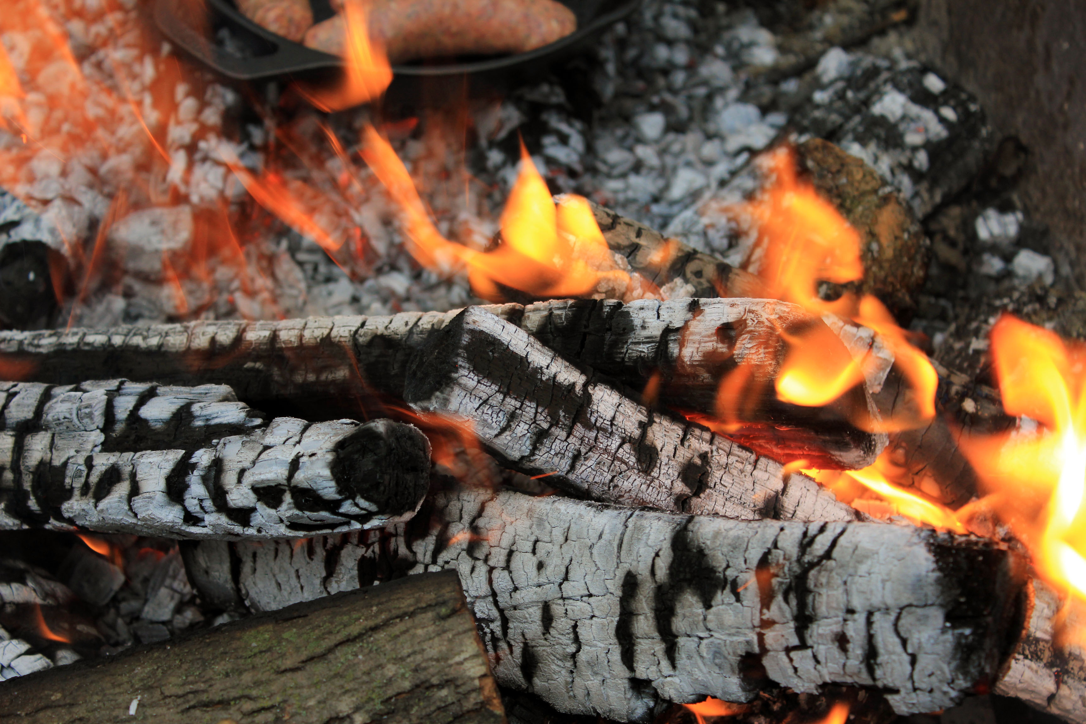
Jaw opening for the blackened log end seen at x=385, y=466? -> 38 mm
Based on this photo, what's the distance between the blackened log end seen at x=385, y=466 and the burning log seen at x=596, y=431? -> 93 mm
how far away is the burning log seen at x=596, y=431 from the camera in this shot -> 331 mm
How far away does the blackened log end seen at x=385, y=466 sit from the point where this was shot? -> 288 mm
